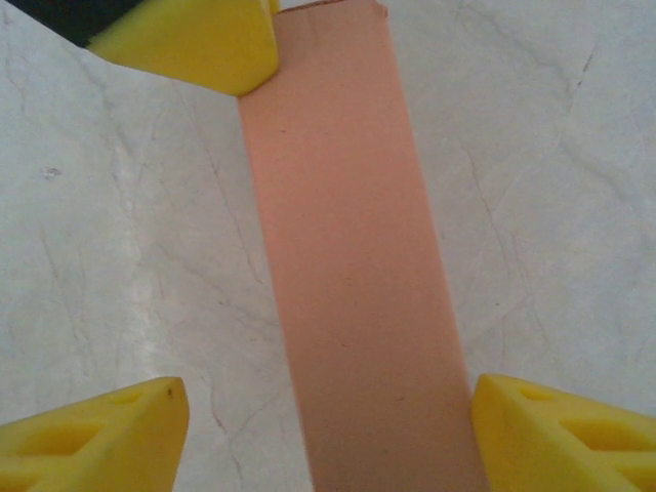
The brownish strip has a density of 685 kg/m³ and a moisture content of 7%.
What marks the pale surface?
It has thin, irregular vein-like lines, similar to marble.
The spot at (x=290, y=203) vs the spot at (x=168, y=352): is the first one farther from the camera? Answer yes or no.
no
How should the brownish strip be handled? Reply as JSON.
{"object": "brownish strip", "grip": "pinch gently across its long edges", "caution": "avoid bending or creasing it"}
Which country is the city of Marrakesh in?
Morocco
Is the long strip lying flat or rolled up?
Lying flat
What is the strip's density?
The strip's density is 685 kg/m³.
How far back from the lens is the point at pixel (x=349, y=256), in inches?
approximately 3.8 inches
